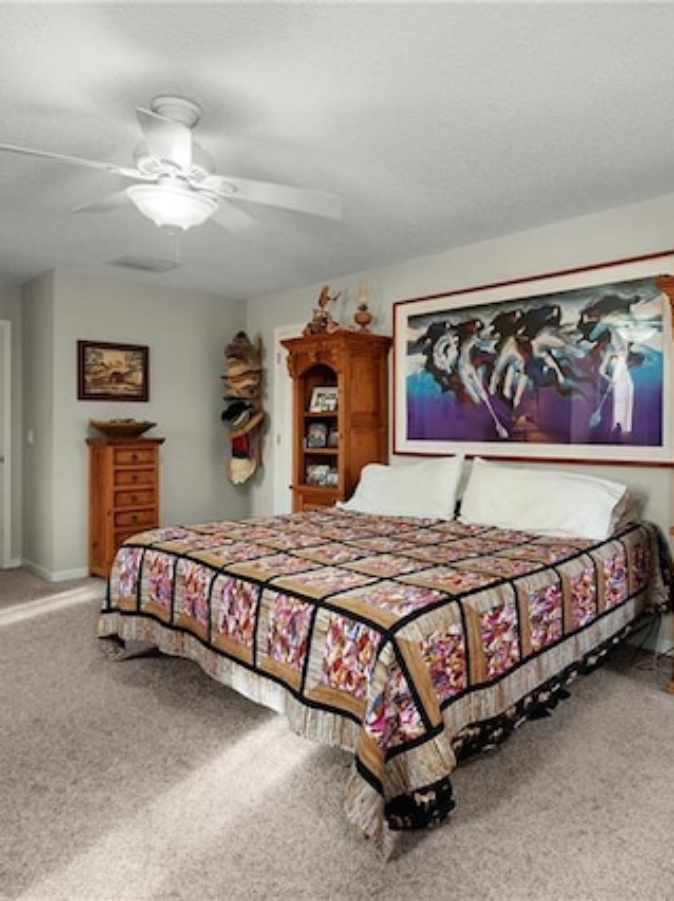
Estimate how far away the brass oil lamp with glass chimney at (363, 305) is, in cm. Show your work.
Edge pixels: (360, 285), (368, 331)
Actual size ≈ 35.1 cm
Size in the image = √((368 - 360)² + (331 - 285)²) = 47 px
Focal length ≈ 630 px
Depth = focal length · actual size / size in the image = 630 · 35.1 / 47 = 470.5 cm
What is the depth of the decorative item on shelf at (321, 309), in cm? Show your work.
Edge pixels: (328, 285), (309, 334)
Actual size ≈ 40.3 cm
Size in the image = √((328 - 309)² + (334 - 285)²) = 53 px
Depth = focal length · actual size / size in the image = 630 · 40.3 / 53 = 479.0 cm
